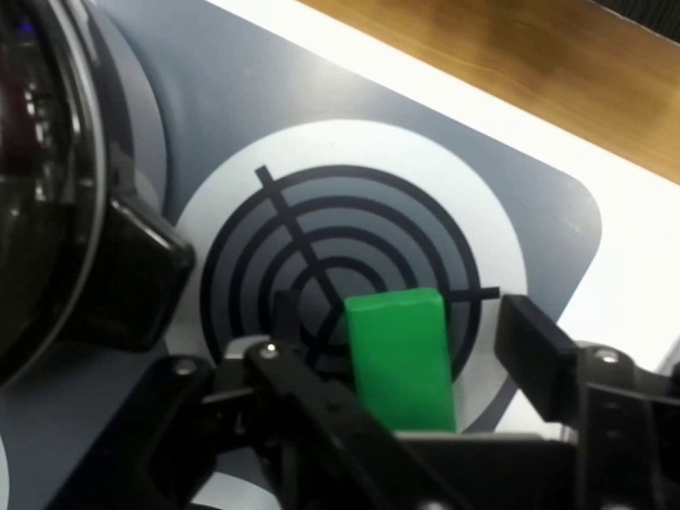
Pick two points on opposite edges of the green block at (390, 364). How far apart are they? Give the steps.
Physical size ≈ 2.9 cm
Endpoints: (354, 369), (449, 358)
Size in pixels = √((449 - 354)² + (369 - 358)²) = 96 px
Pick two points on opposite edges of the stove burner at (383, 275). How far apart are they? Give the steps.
Physical size ≈ 9.4 cm
Endpoints: (209, 251), (498, 292)
Size in pixels = √((498 - 209)² + (292 - 251)²) = 292 px
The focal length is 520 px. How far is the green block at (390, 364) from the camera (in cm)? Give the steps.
Distance = focal length · physical size / size in pixels = 520 · 2.9 / 96 = 15.7 cm
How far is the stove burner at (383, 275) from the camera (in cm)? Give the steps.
Distance = focal length · physical size / size in pixels = 520 · 9.4 / 292 = 16.7 cm
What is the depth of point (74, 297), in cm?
11.2
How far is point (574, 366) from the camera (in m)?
0.119
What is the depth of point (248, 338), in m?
0.165
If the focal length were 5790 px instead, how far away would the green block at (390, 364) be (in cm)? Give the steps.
Distance = focal length · physical size / size in pixels = 5790 · 2.9 / 96 = 174.9 cm
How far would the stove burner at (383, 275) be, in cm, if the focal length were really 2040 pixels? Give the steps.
Distance = focal length · physical size / size in pixels = 2040 · 9.4 / 292 = 65.7 cm
